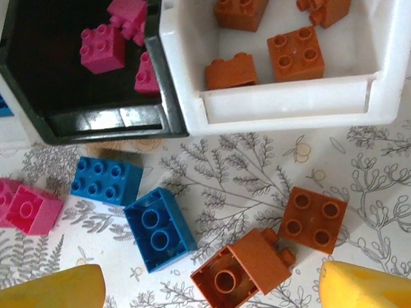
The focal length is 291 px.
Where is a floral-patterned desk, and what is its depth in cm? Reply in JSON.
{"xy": [384, 183], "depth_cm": 17.6}
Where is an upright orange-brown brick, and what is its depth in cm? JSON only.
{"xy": [312, 218], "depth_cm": 16.5}
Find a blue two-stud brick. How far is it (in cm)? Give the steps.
Pixel: (159, 229)
Endpoints: (142, 197), (173, 260)
Span in pixels = sqrt((173 - 142)**2 + (260 - 197)**2) = 70 px
Real span ~ 4.7 cm
Depth = focal length * real span / span in pixels = 291 * 4.7 / 70 = 19.5 cm
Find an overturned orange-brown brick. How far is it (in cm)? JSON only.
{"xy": [240, 276], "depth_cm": 17.1}
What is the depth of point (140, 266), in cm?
21.3
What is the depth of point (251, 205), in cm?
19.8
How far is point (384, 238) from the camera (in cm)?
17.0
